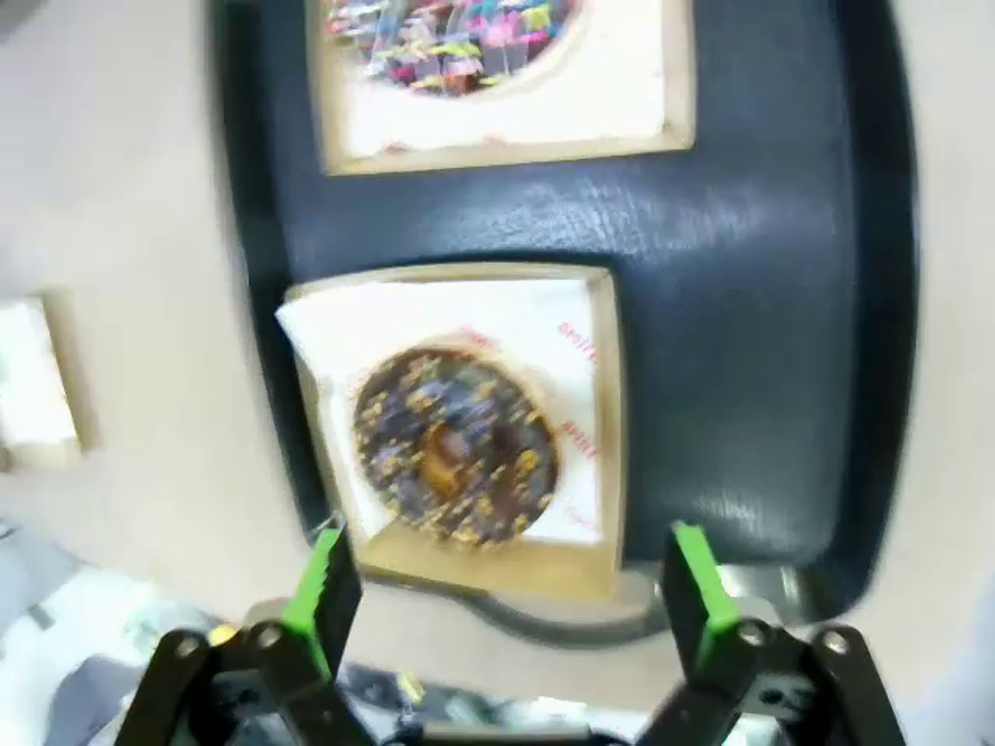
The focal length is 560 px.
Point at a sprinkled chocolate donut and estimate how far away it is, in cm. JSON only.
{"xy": [454, 443], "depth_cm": 23.1}
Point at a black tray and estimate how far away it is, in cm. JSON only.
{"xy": [757, 249], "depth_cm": 19.7}
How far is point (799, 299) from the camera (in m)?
0.198
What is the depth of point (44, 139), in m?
0.305
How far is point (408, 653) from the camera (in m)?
0.349
